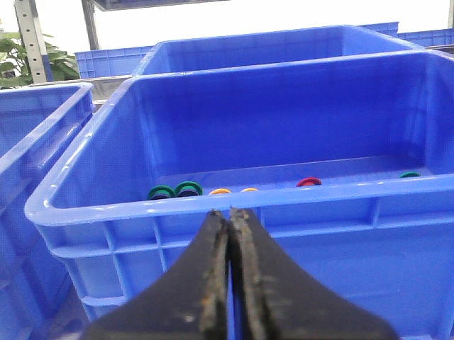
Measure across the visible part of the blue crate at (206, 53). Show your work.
Real size ≈ 43.1 cm
Edge pixels: (143, 59), (391, 36)
Size in pixels = √((391 - 143)² + (59 - 36)²) = 249 px
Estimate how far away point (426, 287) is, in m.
0.250
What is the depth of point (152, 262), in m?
0.224
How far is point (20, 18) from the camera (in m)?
1.238
